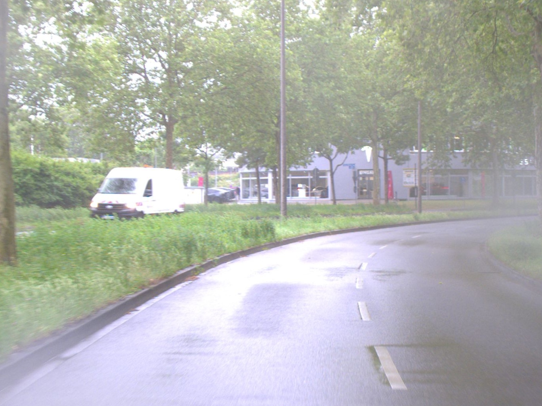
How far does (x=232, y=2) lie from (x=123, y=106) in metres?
9.32

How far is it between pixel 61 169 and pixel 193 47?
10.9 meters

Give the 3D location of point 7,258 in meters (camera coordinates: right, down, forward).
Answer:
(-3.96, 0.82, 20.36)

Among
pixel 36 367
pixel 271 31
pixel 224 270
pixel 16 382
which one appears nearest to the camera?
pixel 16 382

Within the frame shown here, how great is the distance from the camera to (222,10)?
234 feet

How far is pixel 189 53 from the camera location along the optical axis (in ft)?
217

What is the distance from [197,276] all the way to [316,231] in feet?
76.1

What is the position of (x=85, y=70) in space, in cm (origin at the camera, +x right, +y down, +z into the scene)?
(-736, -525, 5383)

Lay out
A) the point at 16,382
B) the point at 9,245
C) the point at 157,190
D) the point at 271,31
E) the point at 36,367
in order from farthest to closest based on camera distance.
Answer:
the point at 271,31, the point at 157,190, the point at 9,245, the point at 36,367, the point at 16,382

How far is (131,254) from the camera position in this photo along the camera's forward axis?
22074mm

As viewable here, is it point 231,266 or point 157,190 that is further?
point 157,190

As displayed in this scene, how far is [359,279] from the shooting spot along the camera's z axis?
23971 millimetres

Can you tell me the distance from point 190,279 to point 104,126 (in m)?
48.5

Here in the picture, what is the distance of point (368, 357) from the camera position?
1292 centimetres

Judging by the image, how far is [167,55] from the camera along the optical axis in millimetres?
73046

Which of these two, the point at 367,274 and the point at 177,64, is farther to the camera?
the point at 177,64

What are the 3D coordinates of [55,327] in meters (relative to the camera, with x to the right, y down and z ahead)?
(-2.02, 1.16, 12.69)

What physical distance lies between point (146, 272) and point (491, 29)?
847 inches

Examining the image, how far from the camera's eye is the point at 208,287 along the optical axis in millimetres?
21069

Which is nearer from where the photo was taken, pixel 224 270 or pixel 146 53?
pixel 224 270

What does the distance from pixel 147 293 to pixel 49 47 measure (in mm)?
34213

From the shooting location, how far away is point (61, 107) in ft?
185

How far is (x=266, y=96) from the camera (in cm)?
7136
